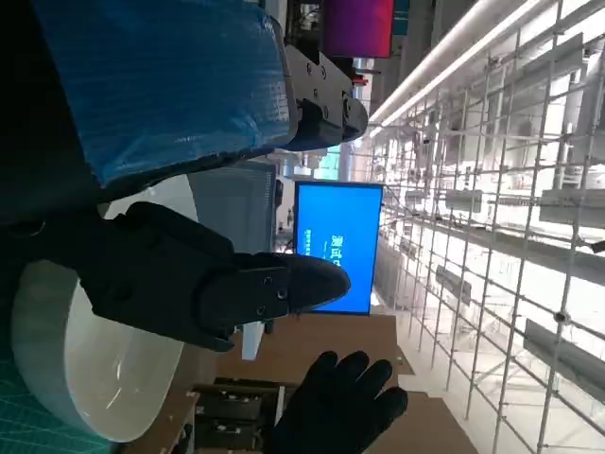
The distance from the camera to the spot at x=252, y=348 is 129.8 cm.
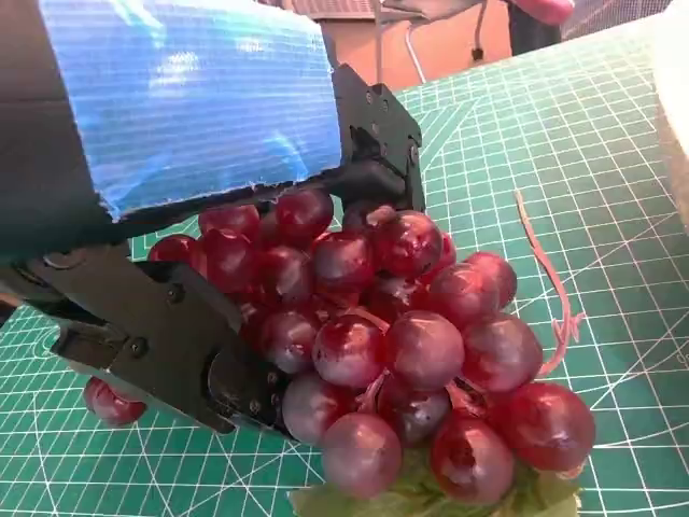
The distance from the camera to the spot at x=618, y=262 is 12.7 cm.
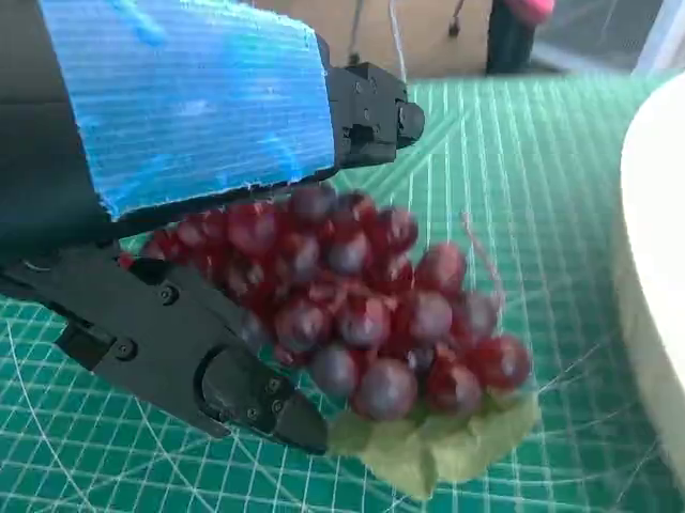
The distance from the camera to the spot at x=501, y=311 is 17.9 cm.
